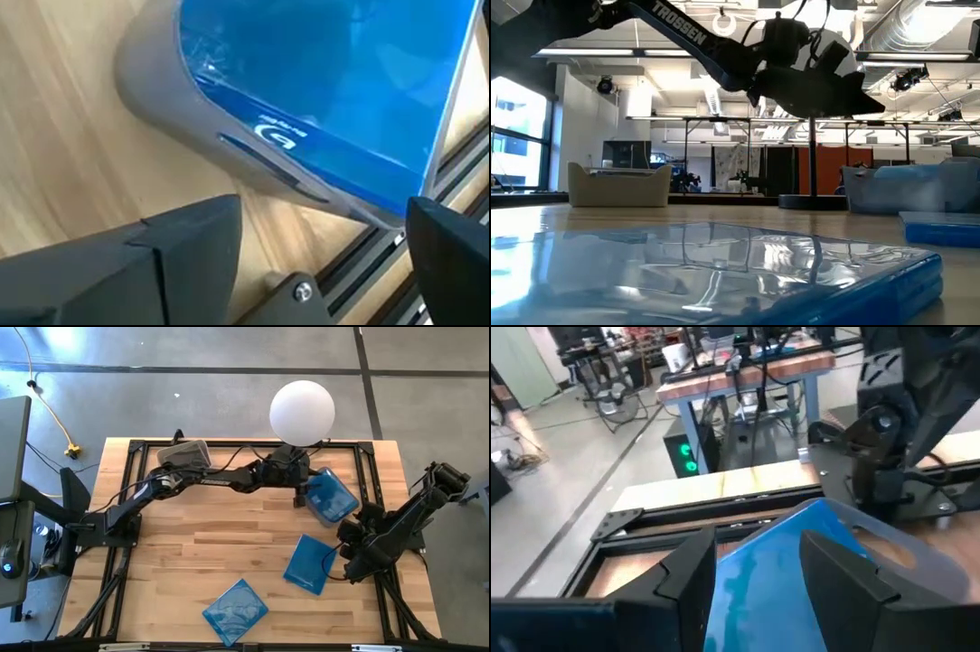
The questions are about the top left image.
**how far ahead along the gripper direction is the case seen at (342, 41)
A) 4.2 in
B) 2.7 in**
A) 4.2 in

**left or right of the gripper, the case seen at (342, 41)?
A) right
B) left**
A) right

